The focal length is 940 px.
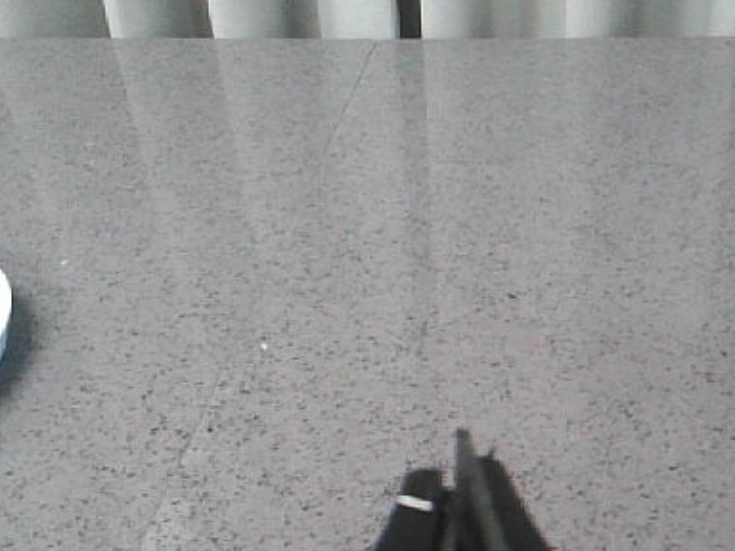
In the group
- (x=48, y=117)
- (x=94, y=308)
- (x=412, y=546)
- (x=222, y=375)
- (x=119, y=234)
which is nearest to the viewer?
(x=412, y=546)

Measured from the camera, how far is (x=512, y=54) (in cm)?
71.0

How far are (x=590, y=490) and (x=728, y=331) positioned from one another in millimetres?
118

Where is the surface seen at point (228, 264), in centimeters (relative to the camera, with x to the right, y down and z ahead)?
(-7.0, -0.5, 48.6)

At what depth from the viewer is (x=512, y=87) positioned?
0.66m

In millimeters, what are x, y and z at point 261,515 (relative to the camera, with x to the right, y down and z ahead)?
(-38, 86, 341)

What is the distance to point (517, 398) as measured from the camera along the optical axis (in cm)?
38.1

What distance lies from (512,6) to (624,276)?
37.4cm

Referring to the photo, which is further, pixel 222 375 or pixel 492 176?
pixel 492 176

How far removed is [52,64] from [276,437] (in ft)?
1.59

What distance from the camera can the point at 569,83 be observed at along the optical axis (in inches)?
25.70

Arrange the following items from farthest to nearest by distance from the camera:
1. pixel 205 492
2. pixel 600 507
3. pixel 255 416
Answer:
pixel 255 416
pixel 205 492
pixel 600 507

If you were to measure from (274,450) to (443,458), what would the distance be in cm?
6.6

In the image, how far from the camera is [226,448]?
0.37m

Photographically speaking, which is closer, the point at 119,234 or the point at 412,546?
the point at 412,546

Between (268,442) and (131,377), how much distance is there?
0.260 feet

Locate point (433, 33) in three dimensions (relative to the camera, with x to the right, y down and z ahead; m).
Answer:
(0.054, -0.196, 0.763)

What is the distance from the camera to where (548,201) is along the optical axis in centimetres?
51.5

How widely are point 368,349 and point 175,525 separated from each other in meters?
0.12

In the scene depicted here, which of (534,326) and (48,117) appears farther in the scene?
(48,117)

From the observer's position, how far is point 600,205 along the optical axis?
1.669 feet

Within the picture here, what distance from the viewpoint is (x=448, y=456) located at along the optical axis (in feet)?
1.17

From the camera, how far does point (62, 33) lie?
2.698 ft
